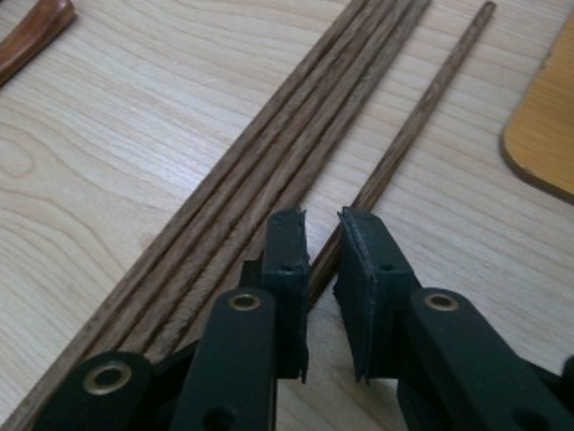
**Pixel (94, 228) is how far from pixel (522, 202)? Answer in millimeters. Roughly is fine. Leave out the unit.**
134

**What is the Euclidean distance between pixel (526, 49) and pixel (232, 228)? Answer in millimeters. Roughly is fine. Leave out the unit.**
121

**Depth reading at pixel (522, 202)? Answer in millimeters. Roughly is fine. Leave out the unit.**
116

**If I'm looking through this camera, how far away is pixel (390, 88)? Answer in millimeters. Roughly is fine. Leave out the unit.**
136

